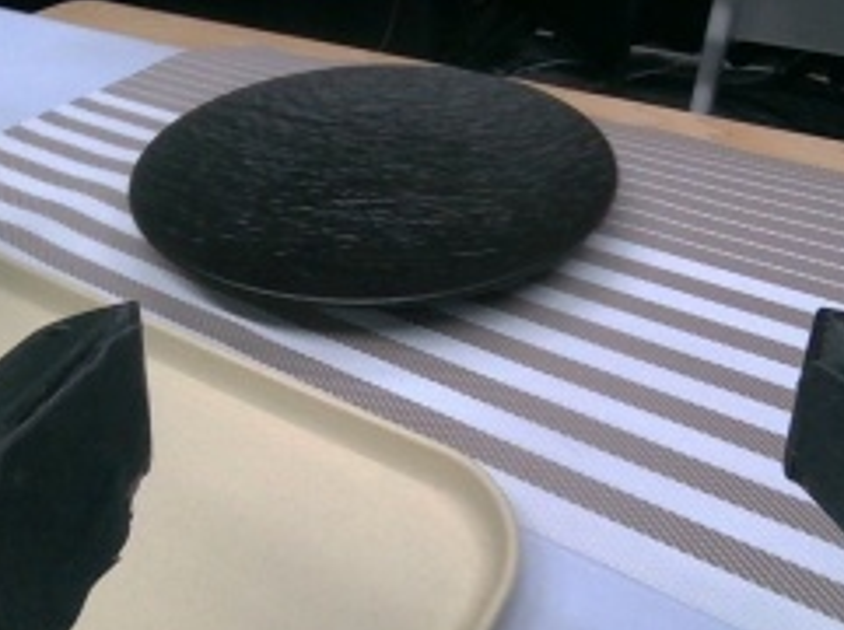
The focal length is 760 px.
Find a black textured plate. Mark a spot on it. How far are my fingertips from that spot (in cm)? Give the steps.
Where the fingertips would meet: pixel (451, 348), depth ≈ 11.2 cm
Black textured plate: pixel (362, 183), depth ≈ 34.4 cm
Forward = object depth - fingertip depth = 34.4 - 11.2 = 23.2 cm
Right of the fingertips ≈ -2.2 cm
Down from the fingertips ≈ -6.1 cm
Straight-line distance = √(forward² + right² + down²) = √(23.2² + (-2.2)² + (-6.1)²) = 24.1 cm
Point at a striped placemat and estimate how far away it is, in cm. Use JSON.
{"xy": [600, 379], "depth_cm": 25.5}
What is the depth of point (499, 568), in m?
0.192
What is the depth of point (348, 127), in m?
0.384
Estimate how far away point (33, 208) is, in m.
0.353
